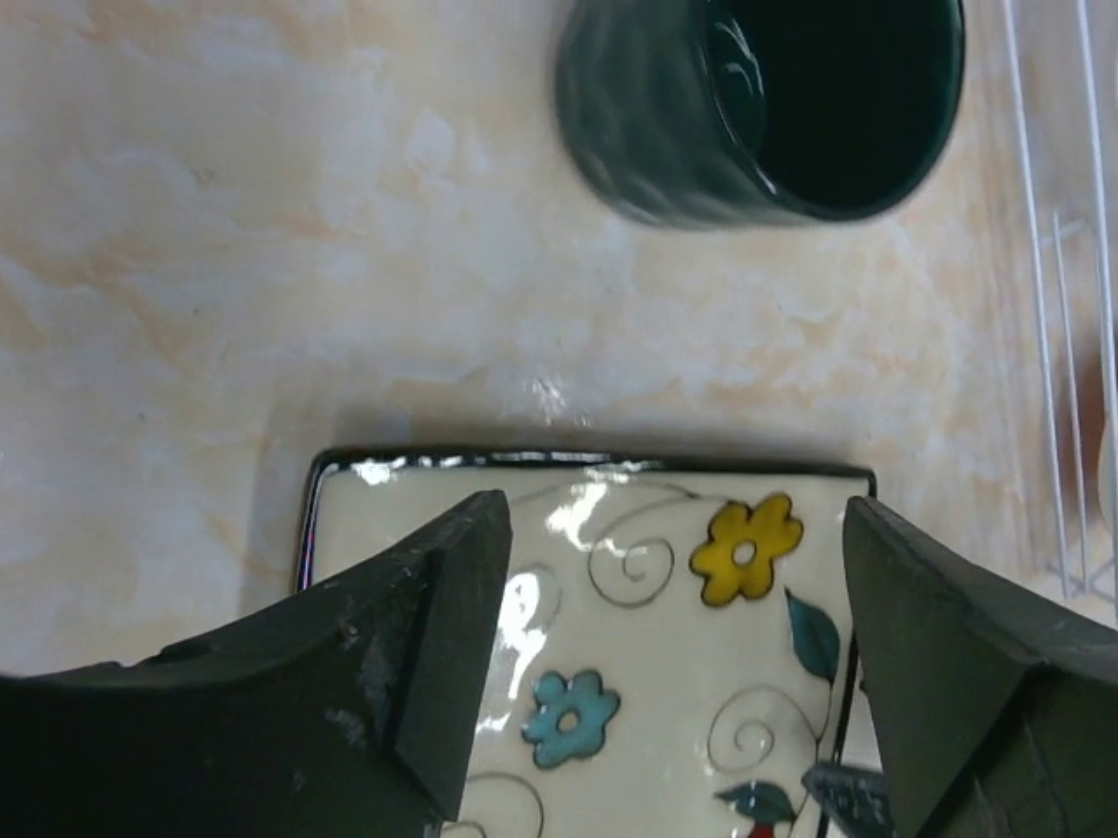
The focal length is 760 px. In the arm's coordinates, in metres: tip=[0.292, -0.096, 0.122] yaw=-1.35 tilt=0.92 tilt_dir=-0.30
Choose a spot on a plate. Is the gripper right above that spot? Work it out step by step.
Plate: pixel (671, 685)
Where the gripper would land: (511, 458)
Offset right in the image ≈ 0.069 m
Offset up in the image ≈ -0.094 m
Image right, in the arm's axes = (cos(yaw), sin(yaw)) = (cos(-1.35), sin(-1.35)) = (0.219, -0.976)
Image up, in the arm's axes = (-sin(yaw), cos(yaw)) = (0.976, 0.219)
Move = offset right × image right + offset up × image up = 0.069 × (0.219, -0.976) + (-0.094) × (0.976, 0.219) = (-0.077, -0.088) m
New position = tip + move = (0.292, -0.096) + (-0.077, -0.088) = (0.215, -0.184) m
Length of the move = √((-0.077)² + (-0.088)²) = 0.117 m
Lined up (within 0.02 m)? 0.117 ≥ 0.02, so no
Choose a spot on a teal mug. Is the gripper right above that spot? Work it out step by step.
Teal mug: pixel (759, 112)
Where the gripper would land: (511, 458)
Offset right in the image ≈ 0.091 m
Offset up in the image ≈ 0.113 m
Image right, in the arm's axes = (cos(yaw), sin(yaw)) = (cos(-1.35), sin(-1.35)) = (0.219, -0.976)
Image up, in the arm's axes = (-sin(yaw), cos(yaw)) = (0.976, 0.219)
Move = offset right × image right + offset up × image up = 0.091 × (0.219, -0.976) + 0.113 × (0.976, 0.219) = (0.130, -0.064) m
New position = tip + move = (0.292, -0.096) + (0.130, -0.064) = (0.422, -0.160) m
Length of the move = √(0.130² + (-0.064)²) = 0.145 m
Lined up (within 0.02 m)? 0.145 ≥ 0.02, so no
